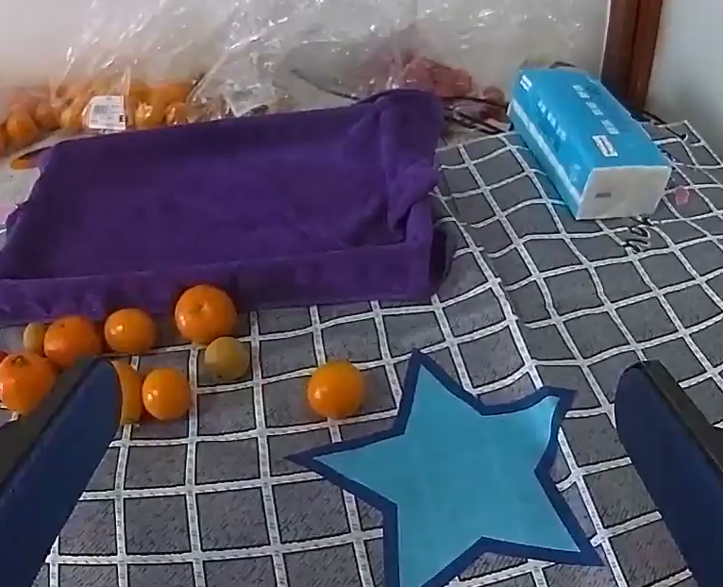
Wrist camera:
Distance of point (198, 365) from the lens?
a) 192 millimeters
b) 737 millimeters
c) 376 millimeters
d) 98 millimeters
c
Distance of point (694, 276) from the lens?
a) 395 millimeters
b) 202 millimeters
a
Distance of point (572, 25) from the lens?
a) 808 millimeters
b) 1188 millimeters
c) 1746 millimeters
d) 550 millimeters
d
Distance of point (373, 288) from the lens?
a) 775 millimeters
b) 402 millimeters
b
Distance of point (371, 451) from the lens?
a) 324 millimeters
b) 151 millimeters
a
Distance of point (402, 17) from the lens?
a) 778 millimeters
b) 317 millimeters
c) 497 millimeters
c
